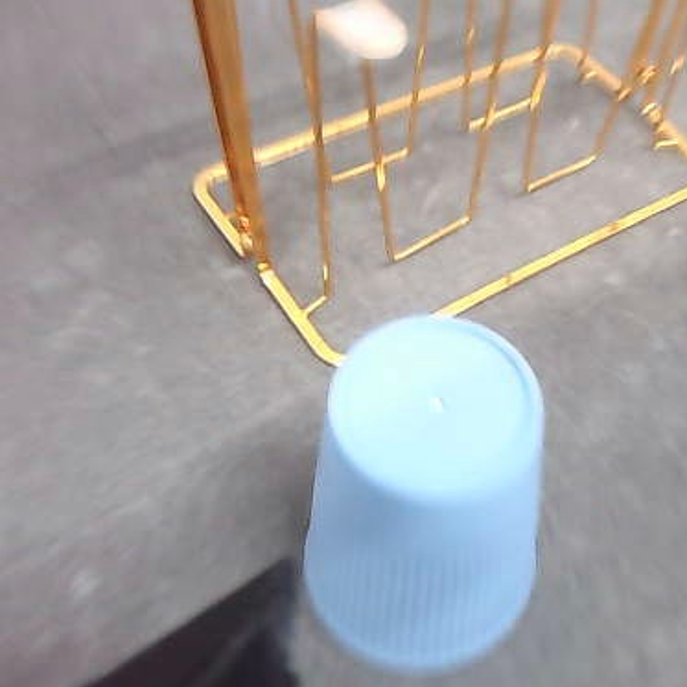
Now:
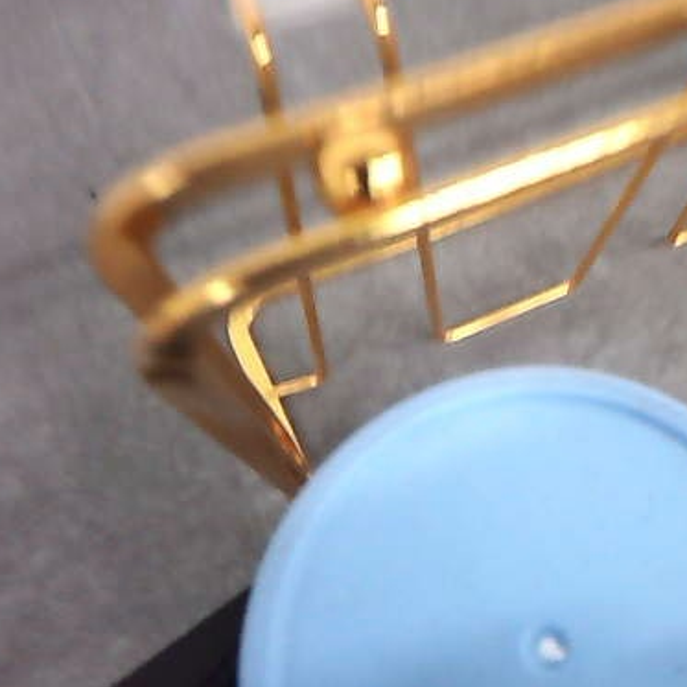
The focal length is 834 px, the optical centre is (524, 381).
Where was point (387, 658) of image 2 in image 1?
moved
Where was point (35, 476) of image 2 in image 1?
[74, 272]
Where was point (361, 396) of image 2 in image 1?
[282, 218]
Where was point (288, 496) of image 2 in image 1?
[241, 259]
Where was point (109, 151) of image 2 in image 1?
[105, 111]
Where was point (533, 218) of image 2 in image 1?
[380, 126]
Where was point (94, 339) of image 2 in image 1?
[106, 202]
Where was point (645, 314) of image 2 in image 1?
[457, 167]
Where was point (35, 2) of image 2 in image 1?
[50, 44]
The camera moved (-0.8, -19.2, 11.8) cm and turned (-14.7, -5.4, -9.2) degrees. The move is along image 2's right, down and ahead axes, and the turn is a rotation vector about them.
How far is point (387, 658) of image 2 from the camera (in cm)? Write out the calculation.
Same point in image 1: it moved, so can't triangulate
Estimated depth ≈ 7.6 cm
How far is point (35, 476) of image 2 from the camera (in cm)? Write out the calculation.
Same point in image 1: (74, 272)
Lens distortion: small
Corrected for the turn = (74, 272) rotated by (14.7, 5.4, 9.2) degrees = (181, -16)
Shift in y = -16 − 476 = -492 px
Pixels from centre = -16 − 381 = -397 px
Depth = (focal length × move down − pixels from centre × move ahead) ÷ shift = (834 × (-19.2) − (-397) × 11.8) ÷ (-492) = (-16012.8 − (-4684.6)) ÷ (-492) = -11328.2 ÷ (-492) = 23.0 cm
